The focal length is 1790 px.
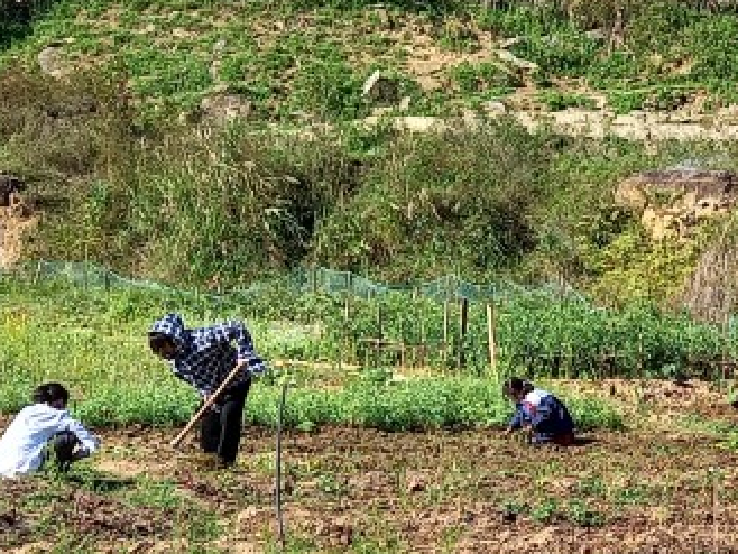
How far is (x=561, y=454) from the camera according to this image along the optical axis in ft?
38.2

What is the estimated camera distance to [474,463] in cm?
1118

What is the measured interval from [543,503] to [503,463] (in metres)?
1.50

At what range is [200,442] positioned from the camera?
10720 millimetres

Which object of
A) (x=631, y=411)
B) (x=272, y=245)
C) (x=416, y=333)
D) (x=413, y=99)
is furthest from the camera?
(x=413, y=99)

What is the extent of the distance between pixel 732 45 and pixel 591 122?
461 centimetres

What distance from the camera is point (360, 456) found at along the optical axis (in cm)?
1133

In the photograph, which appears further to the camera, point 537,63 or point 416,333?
point 537,63

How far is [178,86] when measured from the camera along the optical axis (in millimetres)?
33506

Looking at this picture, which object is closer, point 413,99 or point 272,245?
point 272,245

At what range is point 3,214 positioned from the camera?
87.4 ft

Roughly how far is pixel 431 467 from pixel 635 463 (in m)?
1.38

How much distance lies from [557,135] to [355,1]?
910cm

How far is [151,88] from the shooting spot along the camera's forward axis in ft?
110

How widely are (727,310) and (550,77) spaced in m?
12.9

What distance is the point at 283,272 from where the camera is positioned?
81.3ft

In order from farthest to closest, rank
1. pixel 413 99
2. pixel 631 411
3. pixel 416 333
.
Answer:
pixel 413 99 → pixel 416 333 → pixel 631 411

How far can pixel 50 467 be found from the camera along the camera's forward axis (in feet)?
32.3

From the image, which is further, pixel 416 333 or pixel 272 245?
pixel 272 245

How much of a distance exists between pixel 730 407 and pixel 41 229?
14.3 meters

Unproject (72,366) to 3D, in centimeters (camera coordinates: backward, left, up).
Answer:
(-1427, 219, -70)

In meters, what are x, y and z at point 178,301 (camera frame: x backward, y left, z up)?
(-20.01, 1.98, -0.28)

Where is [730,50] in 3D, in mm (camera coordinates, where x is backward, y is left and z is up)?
(-32402, -6555, 4173)
